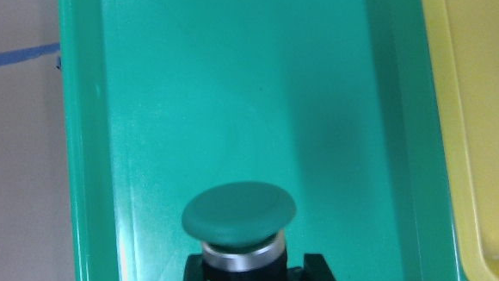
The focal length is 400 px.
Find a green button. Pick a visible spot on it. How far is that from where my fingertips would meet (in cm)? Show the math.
Where the fingertips would meet: pixel (254, 278), depth ≈ 16.0 cm
Green button: pixel (237, 215), depth ≈ 13.1 cm
Ahead = object depth − fingertip depth = 13.1 − 16.0 = -2.9 cm
Right of the fingertips ≈ -0.8 cm
Down from the fingertips ≈ -3.1 cm
Distance = √(ahead² + right² + down²) = √((-2.9)² + (-0.8)² + (-3.1)²) = 4.3 cm
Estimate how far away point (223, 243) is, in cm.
12.5
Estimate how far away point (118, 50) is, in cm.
29.3
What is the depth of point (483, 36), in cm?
27.9
